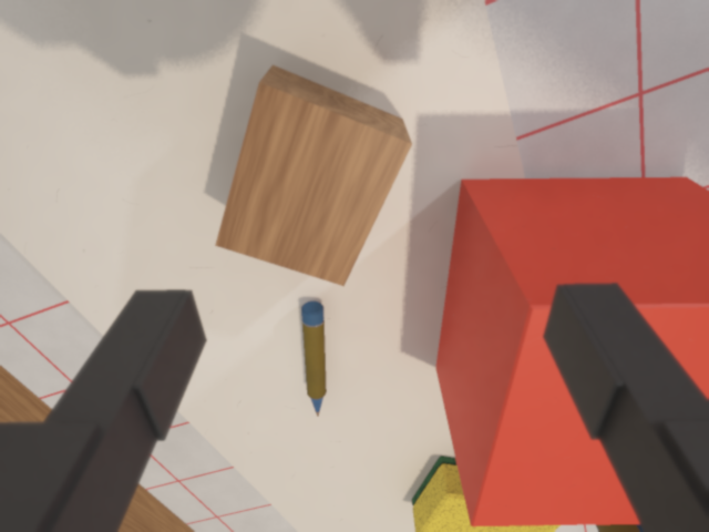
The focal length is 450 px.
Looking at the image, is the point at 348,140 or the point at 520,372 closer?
the point at 520,372

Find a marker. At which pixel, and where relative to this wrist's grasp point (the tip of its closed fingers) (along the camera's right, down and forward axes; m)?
(315,351), offset (-0.027, 0.039, 0.155)

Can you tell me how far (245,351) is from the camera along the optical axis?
27.7 centimetres

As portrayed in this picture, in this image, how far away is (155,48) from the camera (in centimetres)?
18.3

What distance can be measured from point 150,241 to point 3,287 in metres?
0.094

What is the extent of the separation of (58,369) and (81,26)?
0.688 ft

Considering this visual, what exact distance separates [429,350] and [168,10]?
0.219m

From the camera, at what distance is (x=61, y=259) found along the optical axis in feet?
0.782

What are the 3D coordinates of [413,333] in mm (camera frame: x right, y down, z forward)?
(36, 40, 270)

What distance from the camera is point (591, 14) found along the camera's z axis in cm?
18.0

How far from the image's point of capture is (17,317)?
0.262m

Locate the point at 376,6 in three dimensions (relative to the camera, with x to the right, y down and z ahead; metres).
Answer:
(0.008, -0.102, 0.176)

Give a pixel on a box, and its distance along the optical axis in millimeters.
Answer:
(505,315), 155 millimeters

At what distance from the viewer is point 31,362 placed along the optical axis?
28.2cm

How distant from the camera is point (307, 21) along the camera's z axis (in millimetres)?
178

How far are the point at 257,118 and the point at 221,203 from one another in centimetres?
6.8

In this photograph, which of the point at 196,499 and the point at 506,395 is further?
the point at 196,499

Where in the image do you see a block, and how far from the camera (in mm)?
[310, 176], 178 mm

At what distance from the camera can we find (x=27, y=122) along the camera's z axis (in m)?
0.199
